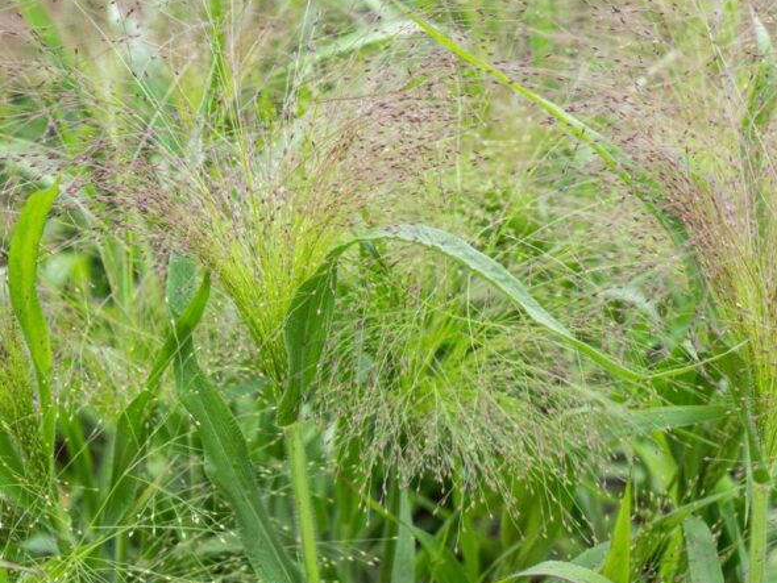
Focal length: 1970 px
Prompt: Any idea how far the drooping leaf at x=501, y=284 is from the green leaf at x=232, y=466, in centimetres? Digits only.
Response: 22.4

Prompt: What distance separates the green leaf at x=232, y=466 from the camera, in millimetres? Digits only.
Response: 1152

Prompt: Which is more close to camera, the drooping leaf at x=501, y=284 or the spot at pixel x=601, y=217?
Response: drooping leaf at x=501, y=284

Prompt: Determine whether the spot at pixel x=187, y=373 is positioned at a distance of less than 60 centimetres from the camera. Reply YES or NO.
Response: NO

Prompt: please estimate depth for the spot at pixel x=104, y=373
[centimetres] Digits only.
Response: 129.3

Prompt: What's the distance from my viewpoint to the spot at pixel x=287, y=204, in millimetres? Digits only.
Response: 1083

